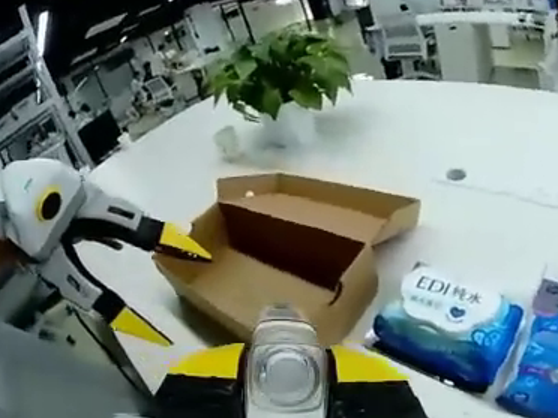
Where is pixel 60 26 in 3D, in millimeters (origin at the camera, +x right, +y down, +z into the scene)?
(-3778, -3087, 3788)

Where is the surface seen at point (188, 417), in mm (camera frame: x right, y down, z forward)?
(-21, 48, 59)

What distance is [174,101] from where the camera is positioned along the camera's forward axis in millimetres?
5311

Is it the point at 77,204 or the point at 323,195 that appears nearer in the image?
the point at 77,204

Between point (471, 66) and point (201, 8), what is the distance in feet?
17.209

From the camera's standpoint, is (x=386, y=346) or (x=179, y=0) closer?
(x=386, y=346)

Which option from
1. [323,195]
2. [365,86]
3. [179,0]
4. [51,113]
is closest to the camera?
[323,195]

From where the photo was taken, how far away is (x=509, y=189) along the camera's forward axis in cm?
44.5

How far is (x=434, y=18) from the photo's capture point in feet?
8.201

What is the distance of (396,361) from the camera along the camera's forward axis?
305 millimetres

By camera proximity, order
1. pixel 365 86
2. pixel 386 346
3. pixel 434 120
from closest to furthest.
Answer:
pixel 386 346 < pixel 434 120 < pixel 365 86

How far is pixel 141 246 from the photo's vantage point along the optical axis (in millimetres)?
245

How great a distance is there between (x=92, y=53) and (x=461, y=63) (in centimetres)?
643.6

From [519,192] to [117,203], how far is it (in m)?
0.581

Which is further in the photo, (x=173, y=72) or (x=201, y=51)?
(x=201, y=51)

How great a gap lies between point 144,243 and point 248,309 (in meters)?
0.234

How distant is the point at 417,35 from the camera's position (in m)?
2.678

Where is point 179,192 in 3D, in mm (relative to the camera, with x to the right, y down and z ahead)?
(-276, -44, 849)

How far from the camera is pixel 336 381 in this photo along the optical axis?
0.083m

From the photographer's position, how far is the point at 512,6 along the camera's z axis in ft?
10.940

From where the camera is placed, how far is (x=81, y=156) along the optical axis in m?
1.889

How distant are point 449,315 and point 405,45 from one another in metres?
3.357

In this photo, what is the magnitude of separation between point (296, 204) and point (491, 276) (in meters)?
0.340
